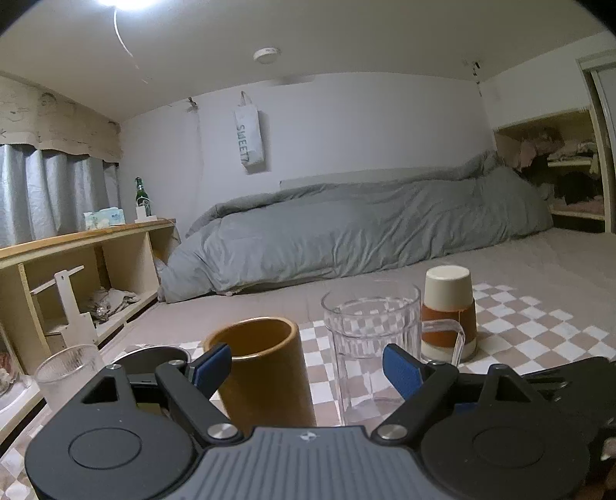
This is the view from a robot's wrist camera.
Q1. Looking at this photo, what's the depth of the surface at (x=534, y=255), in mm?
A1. Depth: 796mm.

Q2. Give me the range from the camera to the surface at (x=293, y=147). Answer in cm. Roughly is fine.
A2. Estimated at 130cm.

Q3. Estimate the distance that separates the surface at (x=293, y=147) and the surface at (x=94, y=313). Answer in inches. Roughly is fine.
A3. I get 44in.

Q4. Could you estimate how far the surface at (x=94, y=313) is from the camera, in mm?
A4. The camera is 709mm from the surface at (x=94, y=313).

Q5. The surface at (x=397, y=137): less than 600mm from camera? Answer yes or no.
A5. no

